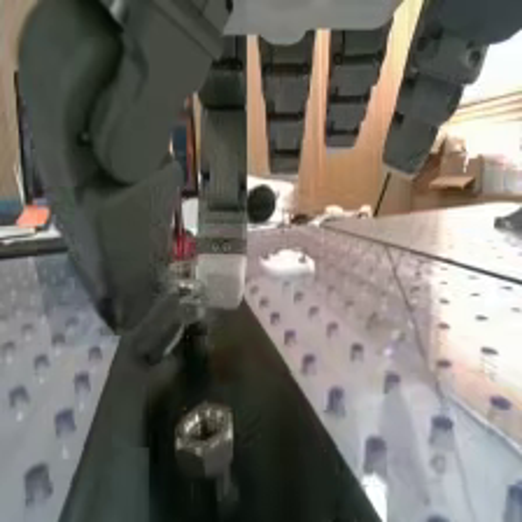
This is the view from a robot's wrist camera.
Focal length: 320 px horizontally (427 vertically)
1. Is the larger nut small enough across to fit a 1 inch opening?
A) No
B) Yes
B)
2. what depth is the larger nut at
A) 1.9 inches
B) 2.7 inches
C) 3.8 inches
B)
